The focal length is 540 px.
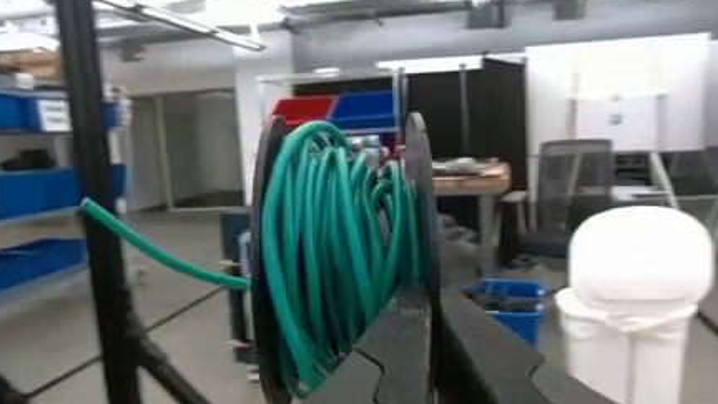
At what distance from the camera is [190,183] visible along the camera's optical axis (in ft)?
20.280

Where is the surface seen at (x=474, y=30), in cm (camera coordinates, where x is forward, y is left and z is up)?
(539.4, -116.1, 171.1)

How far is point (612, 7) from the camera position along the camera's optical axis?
16.495ft

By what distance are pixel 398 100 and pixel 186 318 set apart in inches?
83.05

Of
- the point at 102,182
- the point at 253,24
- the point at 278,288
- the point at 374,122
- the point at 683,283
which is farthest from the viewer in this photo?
the point at 253,24

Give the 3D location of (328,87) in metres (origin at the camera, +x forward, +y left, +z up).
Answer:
(4.801, 0.267, 1.007)

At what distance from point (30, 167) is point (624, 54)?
461.6 centimetres

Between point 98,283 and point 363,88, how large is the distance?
3.990 metres

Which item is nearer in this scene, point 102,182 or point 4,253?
point 102,182

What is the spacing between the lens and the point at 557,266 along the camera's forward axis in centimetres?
317.1

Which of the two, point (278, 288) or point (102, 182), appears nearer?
point (278, 288)

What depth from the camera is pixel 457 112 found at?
382.2 centimetres

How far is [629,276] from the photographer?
1636 millimetres

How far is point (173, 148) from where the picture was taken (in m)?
6.175

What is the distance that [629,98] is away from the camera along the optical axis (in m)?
4.295

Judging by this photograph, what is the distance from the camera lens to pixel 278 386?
117 millimetres

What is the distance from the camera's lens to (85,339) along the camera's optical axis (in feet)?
11.054

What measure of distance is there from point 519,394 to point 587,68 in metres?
4.780

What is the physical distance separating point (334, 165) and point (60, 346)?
146.69 inches

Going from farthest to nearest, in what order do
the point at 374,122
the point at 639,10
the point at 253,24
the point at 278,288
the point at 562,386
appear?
the point at 253,24 → the point at 639,10 → the point at 374,122 → the point at 278,288 → the point at 562,386

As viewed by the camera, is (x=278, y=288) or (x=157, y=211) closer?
(x=278, y=288)

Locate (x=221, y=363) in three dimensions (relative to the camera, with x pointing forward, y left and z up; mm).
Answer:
(2951, 748, -884)

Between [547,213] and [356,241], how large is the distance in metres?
3.676
